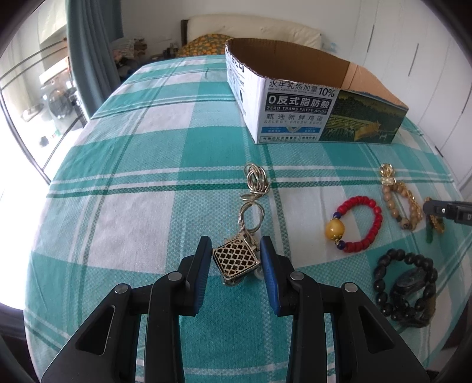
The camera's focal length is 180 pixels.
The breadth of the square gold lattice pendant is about 2.5 centimeters.
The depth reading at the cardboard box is 15.1 centimeters.
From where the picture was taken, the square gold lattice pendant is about 11.1 centimeters away.
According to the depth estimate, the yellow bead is 13.0 centimeters from the camera.
